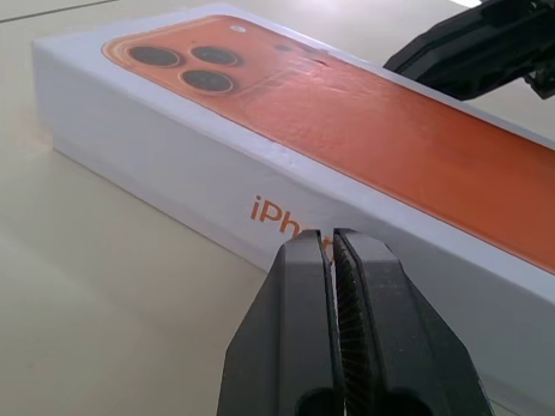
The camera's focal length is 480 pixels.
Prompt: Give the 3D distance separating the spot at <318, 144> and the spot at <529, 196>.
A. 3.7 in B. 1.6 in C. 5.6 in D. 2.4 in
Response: D

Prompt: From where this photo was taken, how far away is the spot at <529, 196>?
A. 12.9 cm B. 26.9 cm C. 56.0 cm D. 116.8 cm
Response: A

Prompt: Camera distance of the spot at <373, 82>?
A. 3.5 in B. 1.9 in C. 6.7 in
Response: C

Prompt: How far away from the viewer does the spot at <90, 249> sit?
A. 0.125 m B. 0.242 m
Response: A

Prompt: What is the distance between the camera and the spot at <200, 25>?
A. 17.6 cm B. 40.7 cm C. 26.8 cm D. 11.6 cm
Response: A

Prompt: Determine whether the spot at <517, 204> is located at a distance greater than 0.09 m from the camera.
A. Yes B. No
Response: A

